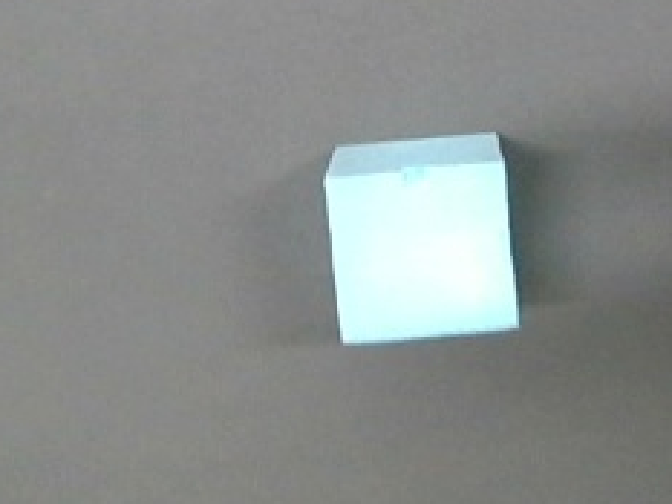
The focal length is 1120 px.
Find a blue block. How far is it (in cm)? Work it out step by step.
Position in the image: (419, 228)
Endpoints: (333, 246), (508, 230)
Span in pixels = √((508 − 333)² + (246 − 230)²) = 176 px
True span ≈ 5.7 cm
Depth = focal length × true span ÷ span in pixels = 1120 × 5.7 ÷ 176 = 36.3 cm
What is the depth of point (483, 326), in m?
0.368
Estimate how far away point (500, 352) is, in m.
0.450
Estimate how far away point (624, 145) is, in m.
0.429
